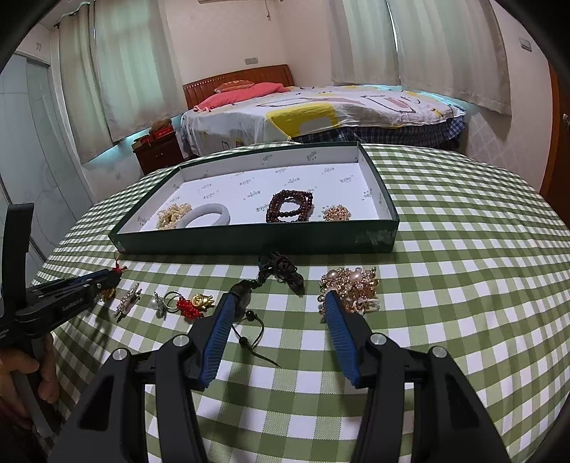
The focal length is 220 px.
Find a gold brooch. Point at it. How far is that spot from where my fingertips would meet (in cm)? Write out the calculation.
Where the fingertips would meet: pixel (279, 304), depth ≈ 12.9 cm
Gold brooch: pixel (337, 213), depth ≈ 21.2 cm
Ahead = object depth - fingertip depth = 21.2 - 12.9 = 8.3 cm
Right of the fingertips ≈ 5.8 cm
Down from the fingertips ≈ -6.8 cm
Total distance = √(ahead² + right² + down²) = √(8.3² + 5.8² + (-6.8)²) = 12.2 cm
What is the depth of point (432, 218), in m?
0.191
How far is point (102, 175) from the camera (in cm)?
178.7
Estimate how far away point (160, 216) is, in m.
0.291
